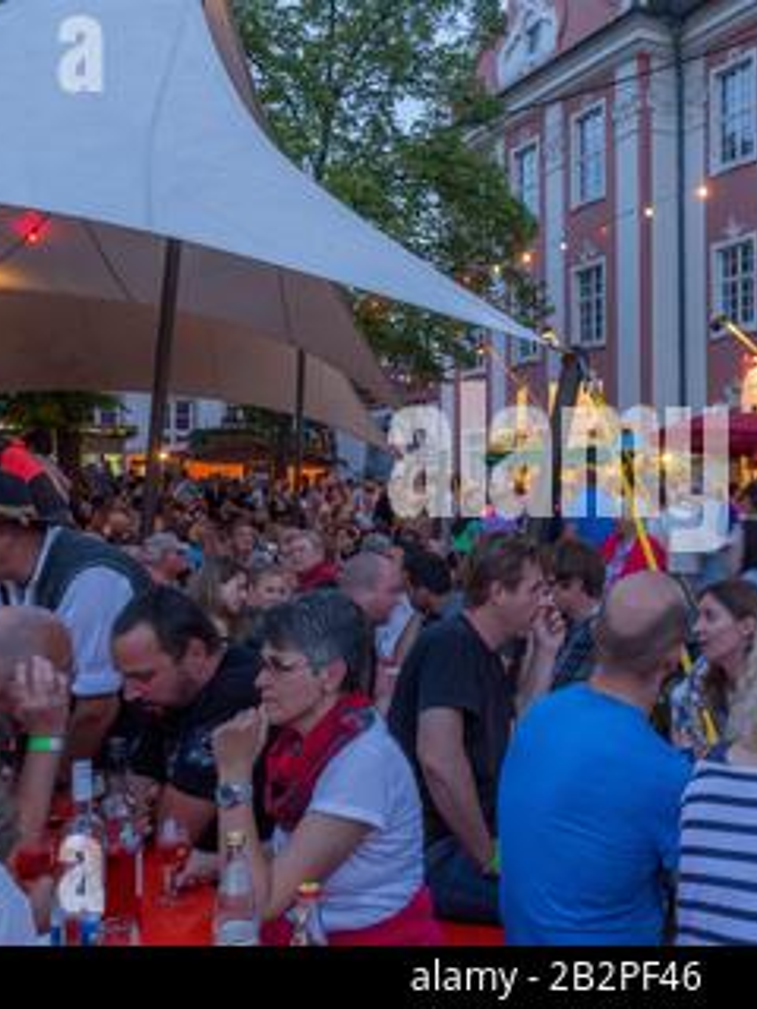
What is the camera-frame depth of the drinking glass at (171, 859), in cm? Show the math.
Edges: (167, 816), (175, 898)
Physical span parallel to the image plane ≈ 22.0 cm
Span in the image = √((175 - 167)² + (898 - 816)²) = 82 px
Focal length ≈ 1280 px
Distance = focal length · physical span / span in the image = 1280 · 22.0 / 82 = 343.4 cm
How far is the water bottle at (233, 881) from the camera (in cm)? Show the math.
Edges: (235, 832), (235, 945)
Physical span parallel to the image plane ≈ 23.9 cm
Span in the image = 945 - 832 = 113 px
Distance = focal length · physical span / span in the image = 1280 · 23.9 / 113 = 270.7 cm
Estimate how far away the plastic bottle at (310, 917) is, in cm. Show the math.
Edges: (305, 882), (308, 945)
Physical span parallel to the image plane ≈ 12.7 cm
Span in the image = √((308 - 305)² + (945 - 882)²) = 63 px
Distance = focal length · physical span / span in the image = 1280 · 12.7 / 63 = 258.0 cm
